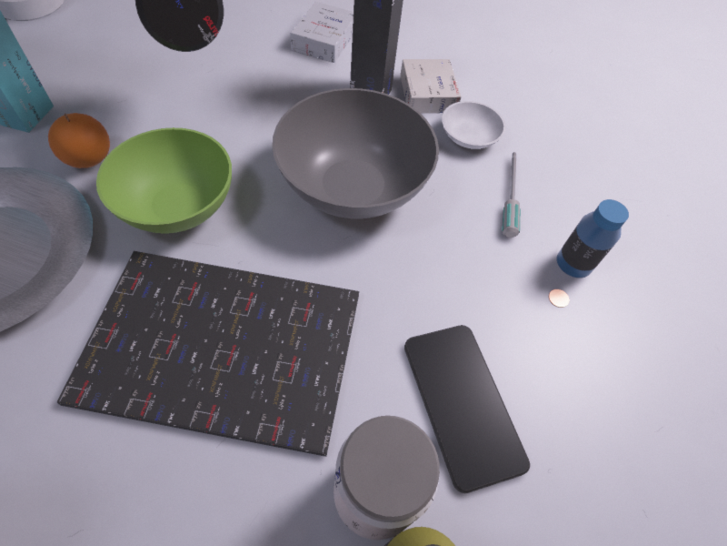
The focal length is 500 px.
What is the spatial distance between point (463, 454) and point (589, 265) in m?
0.25

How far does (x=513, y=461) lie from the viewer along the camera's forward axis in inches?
17.59

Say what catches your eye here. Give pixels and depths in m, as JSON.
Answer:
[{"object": "screwdriver", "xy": [512, 207], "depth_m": 0.592}, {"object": "bottle", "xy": [592, 238], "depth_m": 0.513}, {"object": "bowl", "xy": [473, 124], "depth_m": 0.686}]

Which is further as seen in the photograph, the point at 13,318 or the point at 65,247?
the point at 65,247

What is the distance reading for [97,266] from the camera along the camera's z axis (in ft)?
1.76

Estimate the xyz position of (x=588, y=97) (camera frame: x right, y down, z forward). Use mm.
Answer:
(329, -256, 738)

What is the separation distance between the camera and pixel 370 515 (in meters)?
0.32

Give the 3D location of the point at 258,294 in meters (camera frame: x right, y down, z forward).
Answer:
(-0.108, 0.022, 0.519)

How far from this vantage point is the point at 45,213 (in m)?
0.56

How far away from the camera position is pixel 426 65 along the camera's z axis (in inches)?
27.94

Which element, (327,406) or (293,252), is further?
(293,252)

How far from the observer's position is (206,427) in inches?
17.52

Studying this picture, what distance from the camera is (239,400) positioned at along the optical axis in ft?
1.51

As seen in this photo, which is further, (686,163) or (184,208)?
(686,163)

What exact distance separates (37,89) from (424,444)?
0.63 m

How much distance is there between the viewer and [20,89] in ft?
1.97

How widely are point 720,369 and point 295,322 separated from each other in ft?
1.43

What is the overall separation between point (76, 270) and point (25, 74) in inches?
10.88
